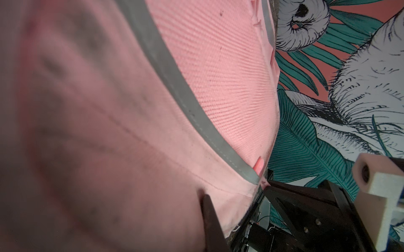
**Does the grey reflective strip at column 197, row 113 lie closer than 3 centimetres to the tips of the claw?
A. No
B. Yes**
A.

